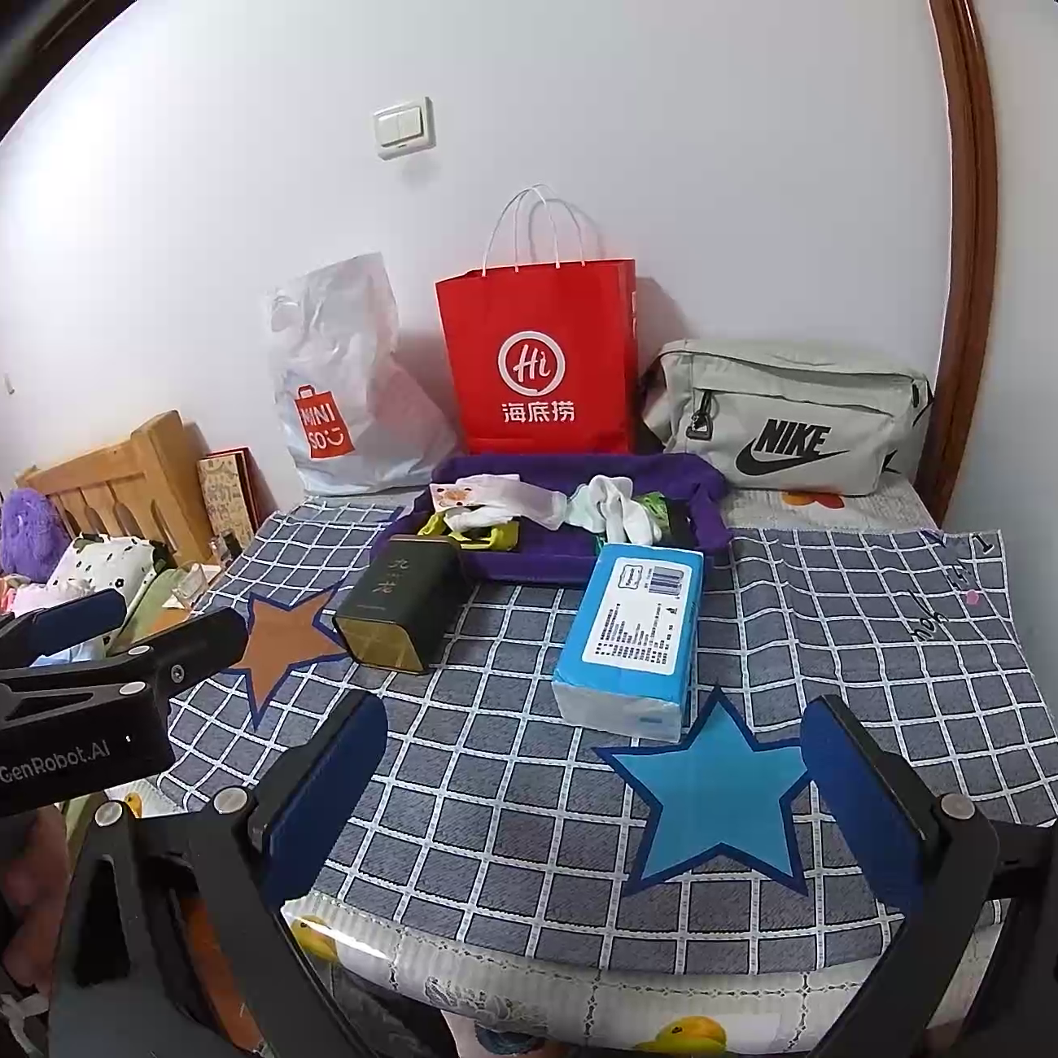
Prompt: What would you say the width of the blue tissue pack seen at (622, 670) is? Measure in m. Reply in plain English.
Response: The span of the blue tissue pack seen at (622, 670) from edge to edge is 0.090 m.

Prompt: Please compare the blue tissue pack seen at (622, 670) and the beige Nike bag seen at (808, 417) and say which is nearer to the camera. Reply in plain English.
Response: Looking at the blue tissue pack seen at (622, 670) and the beige Nike bag seen at (808, 417), the camera sits closer to the blue tissue pack.

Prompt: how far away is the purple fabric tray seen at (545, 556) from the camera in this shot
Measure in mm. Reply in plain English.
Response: Seen from the camera, the purple fabric tray seen at (545, 556) lies at a depth of 467 mm.

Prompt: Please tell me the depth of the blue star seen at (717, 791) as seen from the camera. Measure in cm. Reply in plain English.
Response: The blue star seen at (717, 791) appears at a camera distance of 30.4 cm.

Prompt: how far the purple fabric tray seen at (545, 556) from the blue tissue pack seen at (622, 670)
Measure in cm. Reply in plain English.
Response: The 3D distance between the purple fabric tray seen at (545, 556) and the blue tissue pack seen at (622, 670) comes to 16.9 cm.

